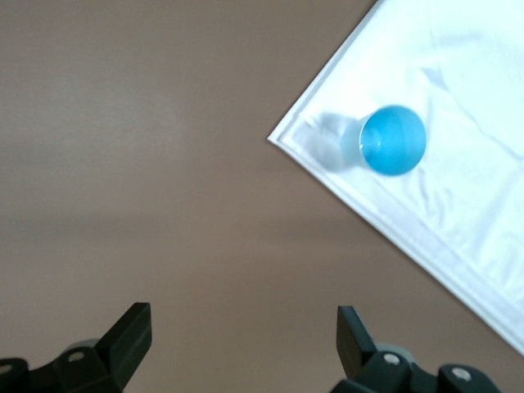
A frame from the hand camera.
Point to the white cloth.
(458, 205)
